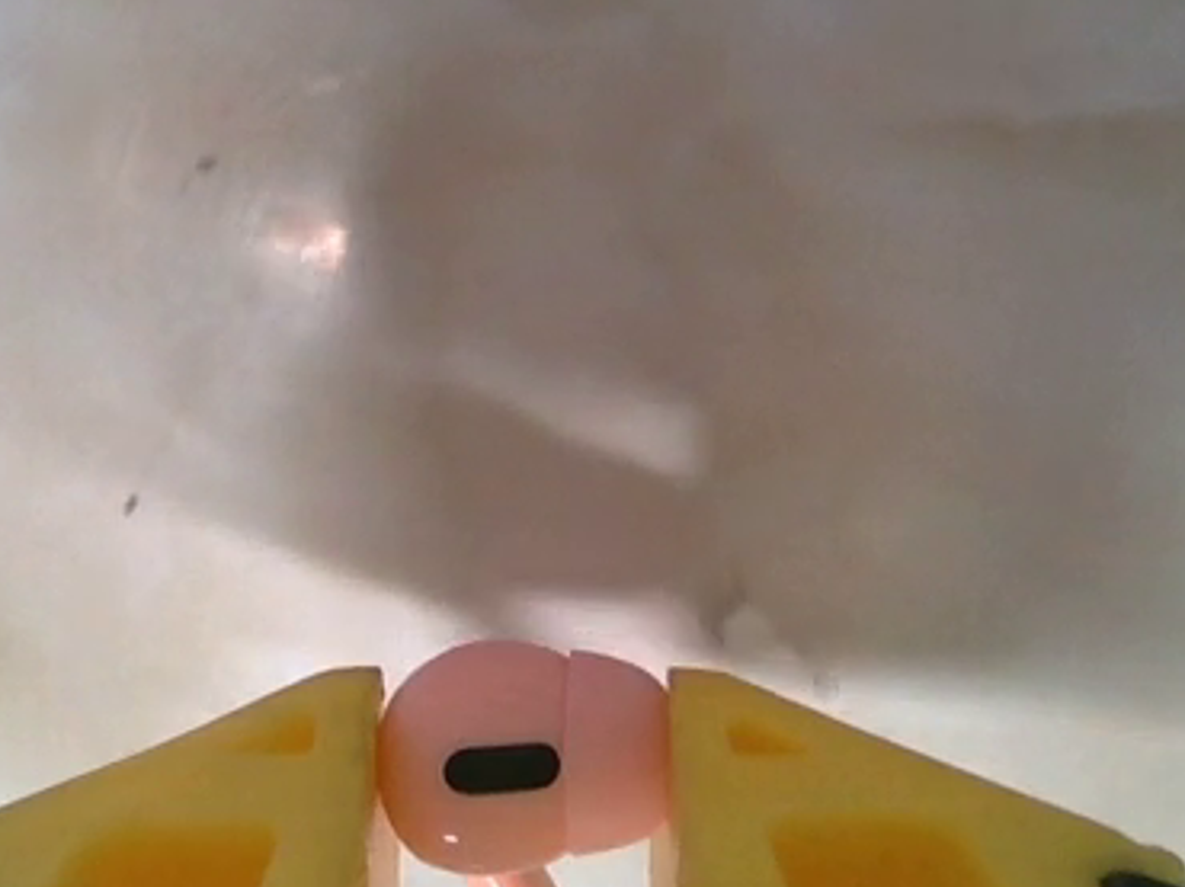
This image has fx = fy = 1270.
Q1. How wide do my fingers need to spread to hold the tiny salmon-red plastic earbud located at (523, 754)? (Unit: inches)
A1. ~0.7in

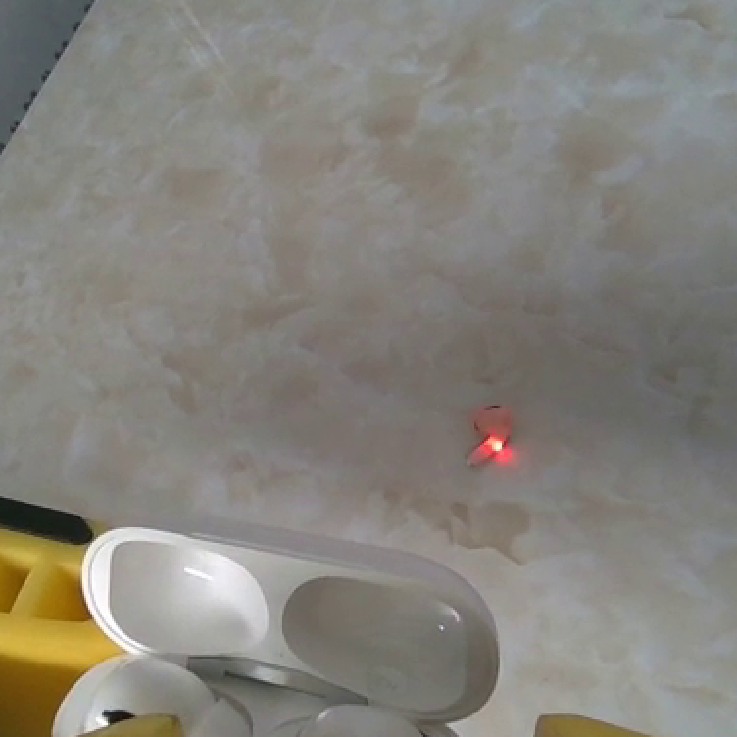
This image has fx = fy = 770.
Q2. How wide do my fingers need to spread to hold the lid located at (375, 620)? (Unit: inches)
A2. ~0.8in

